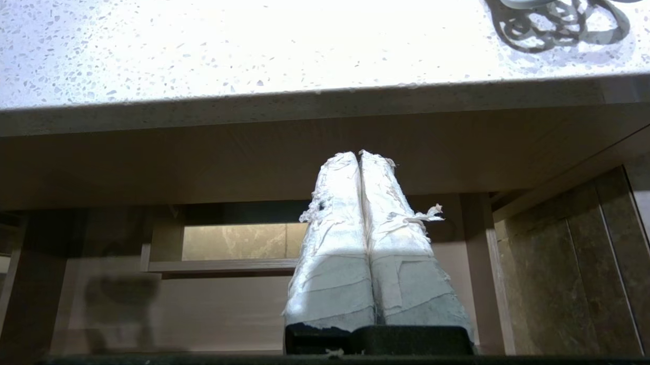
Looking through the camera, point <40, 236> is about 67.9 cm away.
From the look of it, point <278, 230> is 75.9 cm from the camera.
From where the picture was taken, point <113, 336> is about 70.0 cm away.
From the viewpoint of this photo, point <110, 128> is 24.8 cm away.
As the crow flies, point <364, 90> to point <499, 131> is 16.1 cm.
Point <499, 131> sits 30.6 cm from the camera.
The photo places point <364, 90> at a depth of 21.6 cm.
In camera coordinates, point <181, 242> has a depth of 75.9 cm.
